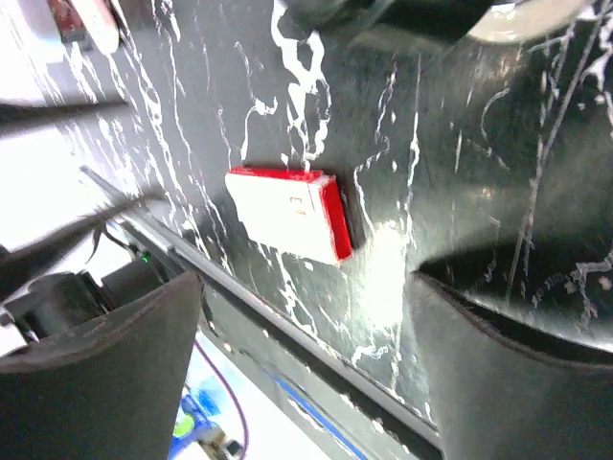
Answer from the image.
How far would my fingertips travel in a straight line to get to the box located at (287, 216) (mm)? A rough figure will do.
40 mm

